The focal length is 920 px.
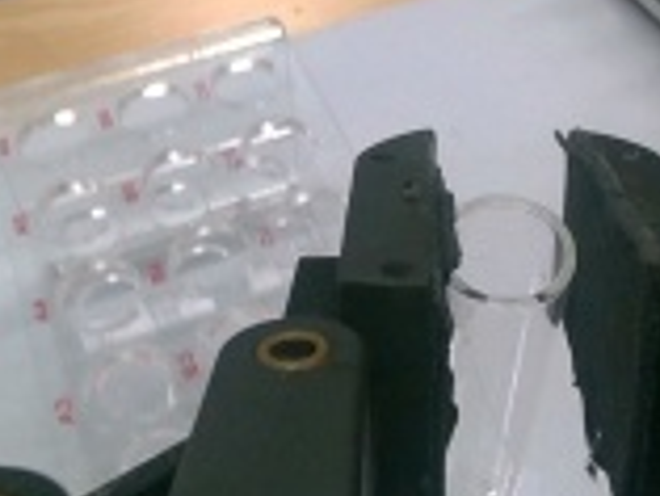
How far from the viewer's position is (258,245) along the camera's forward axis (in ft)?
0.659

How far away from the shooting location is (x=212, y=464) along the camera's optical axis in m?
0.061

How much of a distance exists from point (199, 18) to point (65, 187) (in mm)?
195

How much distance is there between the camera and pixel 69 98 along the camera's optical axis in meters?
0.229

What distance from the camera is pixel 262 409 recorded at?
6.6cm

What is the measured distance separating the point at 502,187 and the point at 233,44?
0.349 ft

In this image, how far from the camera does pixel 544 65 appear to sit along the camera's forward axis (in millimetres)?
331

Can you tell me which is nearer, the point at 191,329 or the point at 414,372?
the point at 414,372

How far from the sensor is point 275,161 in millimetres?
215

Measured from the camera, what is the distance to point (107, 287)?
19.6cm

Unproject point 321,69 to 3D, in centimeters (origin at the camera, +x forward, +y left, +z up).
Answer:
(33.5, 0.2, 6.6)

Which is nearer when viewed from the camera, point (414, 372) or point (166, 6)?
point (414, 372)

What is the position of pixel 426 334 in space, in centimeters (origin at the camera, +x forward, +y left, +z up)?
(7.9, -0.8, -0.7)

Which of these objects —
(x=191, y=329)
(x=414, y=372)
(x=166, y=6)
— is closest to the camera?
(x=414, y=372)

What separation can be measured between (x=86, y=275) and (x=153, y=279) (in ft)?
0.047

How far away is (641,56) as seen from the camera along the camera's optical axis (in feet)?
1.088
